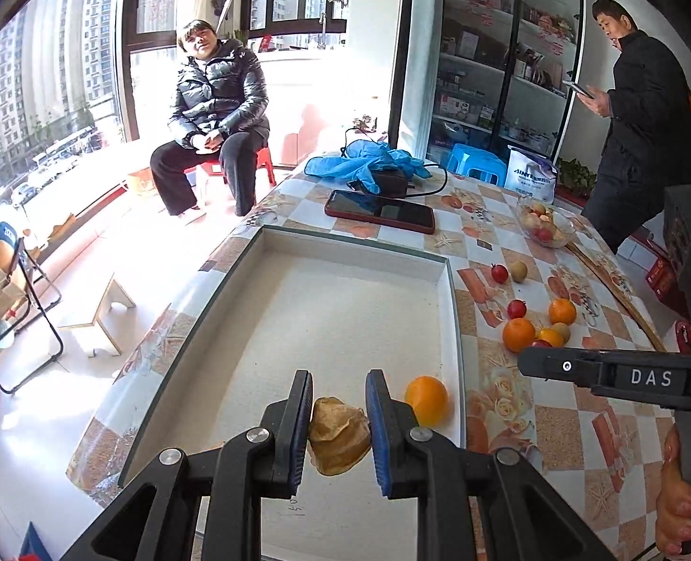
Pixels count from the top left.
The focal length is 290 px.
Q1. Okay, the papery tan husk fruit near column 339, row 436 versus the orange near column 425, row 400: which one's closer to the camera?
A1. papery tan husk fruit

Q2. How much distance separates the camera from the shallow dark-walled tray near column 345, row 315? [centimeters] A rough figure will do.
A2. 27

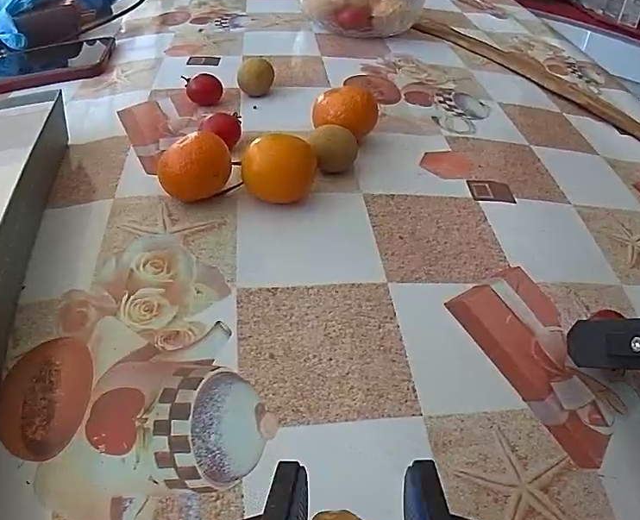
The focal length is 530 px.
Q3. Okay, pixel column 329, row 140 versus the phone near column 20, row 71: which one's closer to the camera?
A3. pixel column 329, row 140

Q4. How much distance separates the camera from the long wooden stick near column 607, row 109? [centimeters] A rough figure will do.
A4. 39

